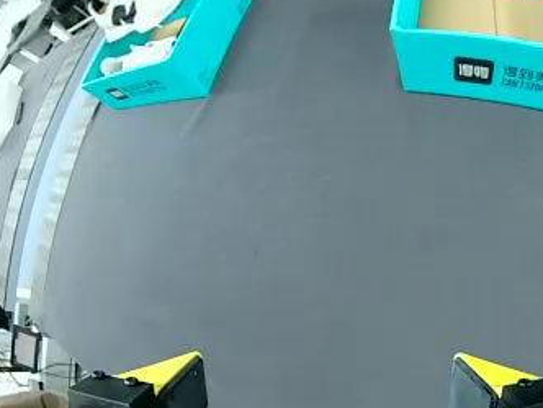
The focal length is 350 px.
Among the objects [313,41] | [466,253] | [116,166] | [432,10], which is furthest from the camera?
[116,166]

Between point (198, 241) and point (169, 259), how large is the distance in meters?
0.08

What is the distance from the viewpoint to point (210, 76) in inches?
27.25

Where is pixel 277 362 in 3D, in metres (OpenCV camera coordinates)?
(0.003, 0.231, 0.468)

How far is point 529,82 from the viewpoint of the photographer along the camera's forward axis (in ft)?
1.16

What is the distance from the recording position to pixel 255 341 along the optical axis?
493mm

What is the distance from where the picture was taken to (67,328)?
2.436 ft

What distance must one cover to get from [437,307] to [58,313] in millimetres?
914

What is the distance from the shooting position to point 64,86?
1226 mm

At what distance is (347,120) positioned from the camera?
0.53m

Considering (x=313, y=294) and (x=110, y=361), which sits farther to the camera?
(x=110, y=361)

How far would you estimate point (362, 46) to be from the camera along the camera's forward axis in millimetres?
563

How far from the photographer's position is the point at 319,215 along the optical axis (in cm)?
50.3

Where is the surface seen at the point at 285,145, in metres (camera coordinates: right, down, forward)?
(0.022, -0.098, 0.568)

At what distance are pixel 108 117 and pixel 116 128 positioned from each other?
85mm

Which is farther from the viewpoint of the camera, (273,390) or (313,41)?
(313,41)

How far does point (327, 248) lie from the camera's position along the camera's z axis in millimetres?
482

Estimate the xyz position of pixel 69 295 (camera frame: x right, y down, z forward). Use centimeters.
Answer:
(-53.9, 22.0, 76.6)

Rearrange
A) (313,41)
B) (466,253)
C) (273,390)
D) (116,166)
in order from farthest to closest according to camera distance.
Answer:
(116,166)
(313,41)
(273,390)
(466,253)

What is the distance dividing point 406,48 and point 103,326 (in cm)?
77.6

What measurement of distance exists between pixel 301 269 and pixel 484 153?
0.32m

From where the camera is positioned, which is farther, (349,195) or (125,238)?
(125,238)

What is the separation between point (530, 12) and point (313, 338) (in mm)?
686
